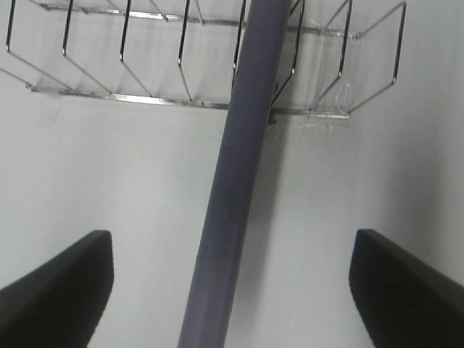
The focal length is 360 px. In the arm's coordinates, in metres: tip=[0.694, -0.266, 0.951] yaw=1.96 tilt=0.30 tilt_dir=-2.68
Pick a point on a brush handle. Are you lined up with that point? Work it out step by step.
Brush handle: at (239, 174)
Going straight down, the gripper lands at: (231, 197)
Error right in the image ≈ 0.005 m
Error up in the image ≈ 0.014 m
Image right, in the arm's axes = (cos(yaw), sin(yaw)) = (cos(1.96), sin(1.96)) = (-0.379, 0.925)
Image up, in the arm's axes = (-sin(yaw), cos(yaw)) = (-0.925, -0.379)
Move = error right × image right + error up × image up = 0.005 × (-0.379, 0.925) + 0.014 × (-0.925, -0.379) = (-0.015, -0.001) m
Goal = tip + move = (0.694, -0.266) + (-0.015, -0.001) = (0.679, -0.267) m
Distance to move = √((-0.015)² + (-0.001)²) = 0.015 m
Lined up (within 0.02 m)? 0.015 < 0.02, so yes
